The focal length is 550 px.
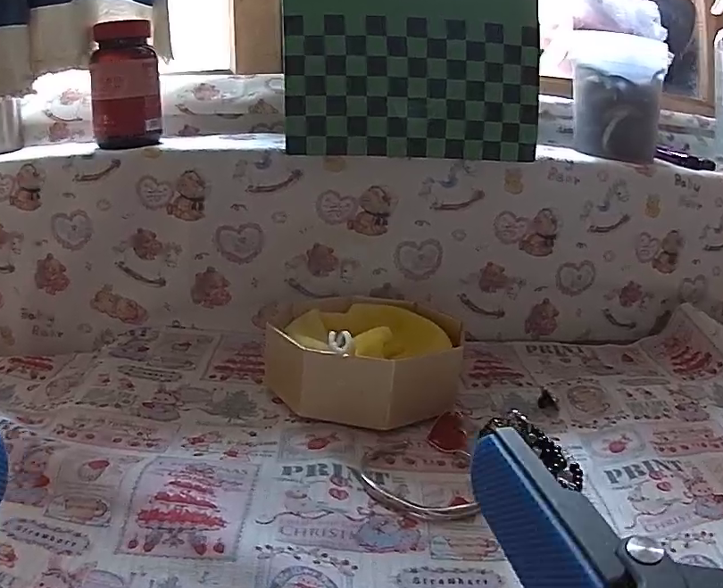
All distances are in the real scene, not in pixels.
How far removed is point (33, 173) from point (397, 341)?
30.1 centimetres

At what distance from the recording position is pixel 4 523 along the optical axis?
196mm

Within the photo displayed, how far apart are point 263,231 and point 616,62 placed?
32.0 centimetres

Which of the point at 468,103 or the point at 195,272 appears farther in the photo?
the point at 195,272

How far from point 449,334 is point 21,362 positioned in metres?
0.319

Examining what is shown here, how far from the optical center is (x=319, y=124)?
34.3 cm

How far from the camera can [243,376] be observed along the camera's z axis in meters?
0.359

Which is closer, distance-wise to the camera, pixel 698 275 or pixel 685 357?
pixel 685 357

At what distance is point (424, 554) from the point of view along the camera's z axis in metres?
0.213

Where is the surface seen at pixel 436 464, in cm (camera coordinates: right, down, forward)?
(4.3, 8.9, 28.1)

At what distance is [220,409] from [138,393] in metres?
0.057

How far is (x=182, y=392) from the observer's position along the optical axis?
1.091 ft

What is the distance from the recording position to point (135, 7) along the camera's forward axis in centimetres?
36.2

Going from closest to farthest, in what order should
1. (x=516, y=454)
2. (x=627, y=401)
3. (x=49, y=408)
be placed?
(x=516, y=454) → (x=49, y=408) → (x=627, y=401)

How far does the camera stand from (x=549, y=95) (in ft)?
1.651

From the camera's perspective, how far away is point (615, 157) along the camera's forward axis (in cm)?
42.0

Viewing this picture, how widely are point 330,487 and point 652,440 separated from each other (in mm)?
201

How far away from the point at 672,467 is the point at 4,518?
0.348 meters

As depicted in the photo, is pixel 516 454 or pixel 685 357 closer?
pixel 516 454

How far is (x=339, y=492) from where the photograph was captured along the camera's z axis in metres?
0.244

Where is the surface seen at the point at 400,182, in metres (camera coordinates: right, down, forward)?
(0.029, -0.078, 0.384)

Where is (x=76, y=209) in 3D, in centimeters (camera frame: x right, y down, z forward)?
(-21.4, -6.4, 37.1)

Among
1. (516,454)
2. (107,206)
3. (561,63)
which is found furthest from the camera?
(561,63)
